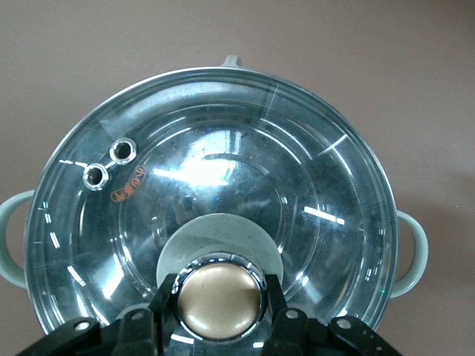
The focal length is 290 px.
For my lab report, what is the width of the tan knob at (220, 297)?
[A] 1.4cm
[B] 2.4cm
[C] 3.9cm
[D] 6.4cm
C
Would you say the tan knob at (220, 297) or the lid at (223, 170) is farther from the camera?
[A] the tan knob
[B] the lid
B
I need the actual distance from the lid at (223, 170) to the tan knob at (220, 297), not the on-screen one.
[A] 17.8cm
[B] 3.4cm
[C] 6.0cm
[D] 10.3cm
D
